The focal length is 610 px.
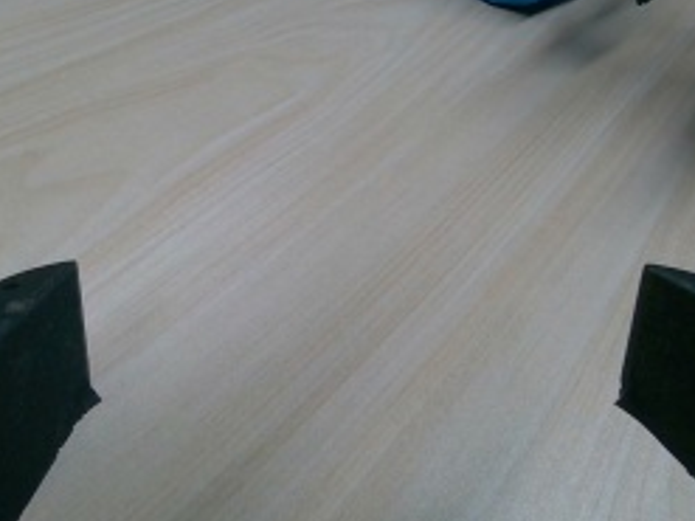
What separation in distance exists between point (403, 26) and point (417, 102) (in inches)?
2.13

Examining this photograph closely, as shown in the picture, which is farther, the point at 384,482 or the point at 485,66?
the point at 485,66

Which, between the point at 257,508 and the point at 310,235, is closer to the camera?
the point at 257,508

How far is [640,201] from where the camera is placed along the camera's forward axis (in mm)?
218

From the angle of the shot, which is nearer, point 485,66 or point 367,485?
point 367,485

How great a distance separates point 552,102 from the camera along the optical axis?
0.814 feet

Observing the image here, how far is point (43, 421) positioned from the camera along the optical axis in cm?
7.8

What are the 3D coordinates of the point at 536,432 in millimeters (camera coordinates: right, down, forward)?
(45, 41, 150)

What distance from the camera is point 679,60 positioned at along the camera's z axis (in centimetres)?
29.5

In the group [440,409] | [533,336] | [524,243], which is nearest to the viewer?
[440,409]

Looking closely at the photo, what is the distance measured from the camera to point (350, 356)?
152 millimetres

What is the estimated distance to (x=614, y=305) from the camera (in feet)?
0.60

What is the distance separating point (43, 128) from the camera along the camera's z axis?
18.0cm

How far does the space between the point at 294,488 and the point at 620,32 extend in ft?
0.90

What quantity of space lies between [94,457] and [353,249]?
8.7cm

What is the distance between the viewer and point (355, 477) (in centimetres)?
13.3

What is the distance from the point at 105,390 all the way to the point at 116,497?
24mm

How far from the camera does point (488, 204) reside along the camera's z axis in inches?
7.87

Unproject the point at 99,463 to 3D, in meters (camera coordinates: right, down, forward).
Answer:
(-0.051, 0.042, 0.122)

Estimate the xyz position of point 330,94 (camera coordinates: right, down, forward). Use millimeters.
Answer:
(-7, -60, 221)

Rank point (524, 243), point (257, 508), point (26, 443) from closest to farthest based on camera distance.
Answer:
point (26, 443) → point (257, 508) → point (524, 243)

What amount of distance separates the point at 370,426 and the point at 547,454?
0.139 feet

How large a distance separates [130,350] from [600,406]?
11.6cm
